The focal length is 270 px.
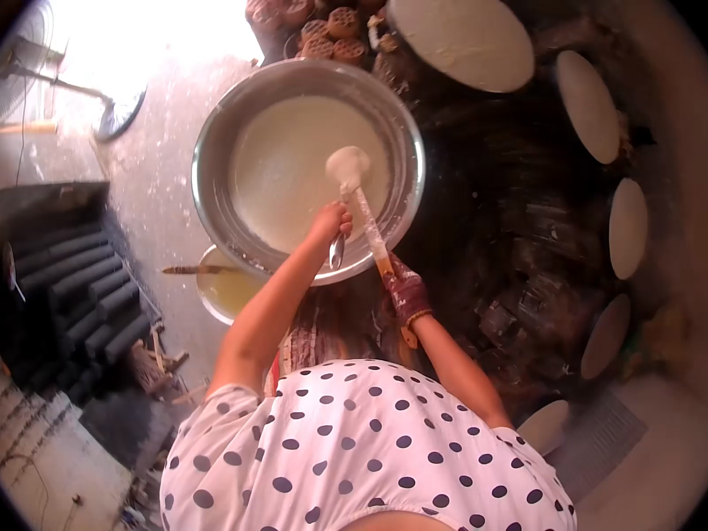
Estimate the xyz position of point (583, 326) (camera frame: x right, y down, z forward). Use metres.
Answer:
(0.910, 0.233, 0.765)

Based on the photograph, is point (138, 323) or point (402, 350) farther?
point (138, 323)

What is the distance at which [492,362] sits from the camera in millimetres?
1092

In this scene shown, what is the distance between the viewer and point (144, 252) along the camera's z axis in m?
1.36

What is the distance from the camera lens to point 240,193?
2.304 ft

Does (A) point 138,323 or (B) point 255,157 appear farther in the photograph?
(A) point 138,323

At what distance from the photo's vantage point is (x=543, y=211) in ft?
3.07

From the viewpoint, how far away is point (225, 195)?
2.194ft

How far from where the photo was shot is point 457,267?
1.69 m

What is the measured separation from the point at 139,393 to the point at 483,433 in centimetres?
215.2

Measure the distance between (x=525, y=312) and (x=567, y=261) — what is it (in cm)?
32.8

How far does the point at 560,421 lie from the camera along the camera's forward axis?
78.9 centimetres

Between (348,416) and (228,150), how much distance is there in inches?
27.31

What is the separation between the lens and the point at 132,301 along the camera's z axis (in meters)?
1.35

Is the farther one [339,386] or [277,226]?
[277,226]

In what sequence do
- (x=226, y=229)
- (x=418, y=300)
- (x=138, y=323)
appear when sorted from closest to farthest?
(x=418, y=300)
(x=226, y=229)
(x=138, y=323)

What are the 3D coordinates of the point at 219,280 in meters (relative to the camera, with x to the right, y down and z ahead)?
(-0.413, 0.044, 0.757)

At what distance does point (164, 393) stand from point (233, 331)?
5.626 ft

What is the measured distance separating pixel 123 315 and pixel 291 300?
1.69 meters

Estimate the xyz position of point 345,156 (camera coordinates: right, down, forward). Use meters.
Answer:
(-0.020, -0.254, 0.594)

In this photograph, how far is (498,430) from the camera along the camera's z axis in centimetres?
28.8

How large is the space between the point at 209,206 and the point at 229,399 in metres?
0.51

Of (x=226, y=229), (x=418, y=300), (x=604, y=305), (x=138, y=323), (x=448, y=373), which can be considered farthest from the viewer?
(x=138, y=323)
